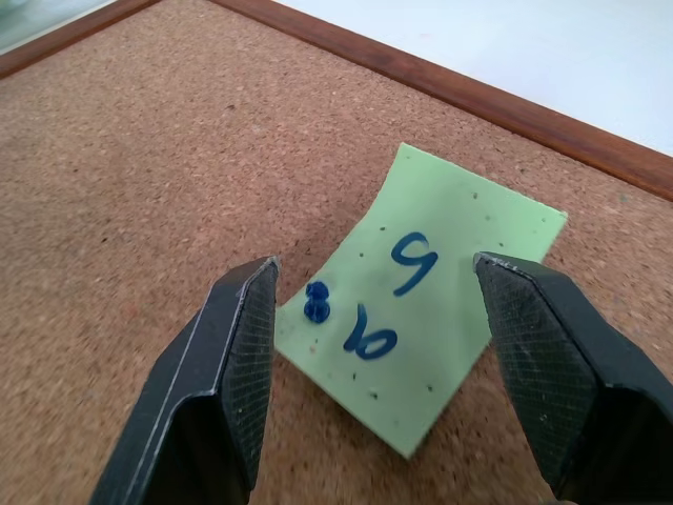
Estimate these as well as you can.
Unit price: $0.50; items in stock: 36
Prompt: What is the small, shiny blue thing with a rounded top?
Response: It is a pushpin.

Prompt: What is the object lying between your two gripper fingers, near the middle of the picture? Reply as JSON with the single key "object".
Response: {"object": "paper note"}

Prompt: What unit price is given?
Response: The unit price given is $0.50.

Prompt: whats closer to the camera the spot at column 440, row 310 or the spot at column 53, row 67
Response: Closer: the spot at column 440, row 310

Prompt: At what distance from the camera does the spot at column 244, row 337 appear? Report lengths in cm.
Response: 7.3 cm from the camera.

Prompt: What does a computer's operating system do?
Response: It manages the computer's hardware and lets other programs run on it.

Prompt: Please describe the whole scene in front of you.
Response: A light green paper note with dark blue handwritten marks is fixed by a blue pushpin to a brown, speckled cork board. The board has a reddish-brown wooden frame, with a pale surface beyond it. Two black gripper fingers reach in from the bottom of the view, one on each side of the note.

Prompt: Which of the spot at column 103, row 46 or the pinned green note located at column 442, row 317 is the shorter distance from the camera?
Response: It's the pinned green note located at column 442, row 317.

